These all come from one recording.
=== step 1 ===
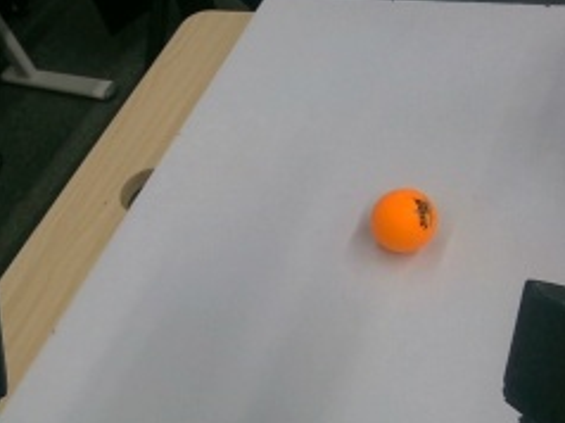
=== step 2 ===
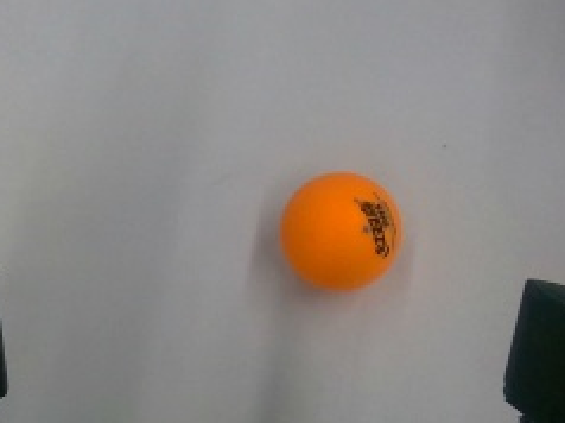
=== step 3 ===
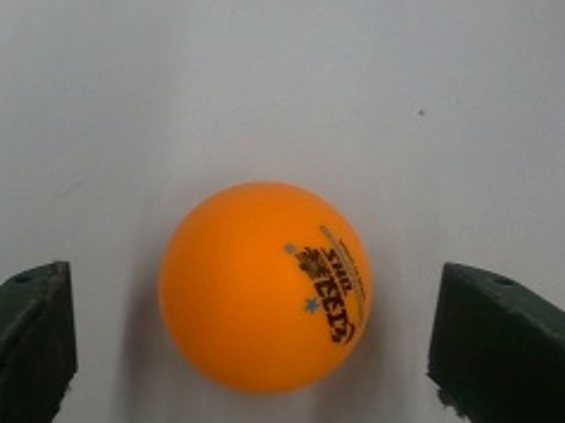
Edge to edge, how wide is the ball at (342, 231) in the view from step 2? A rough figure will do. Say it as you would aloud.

Four centimetres

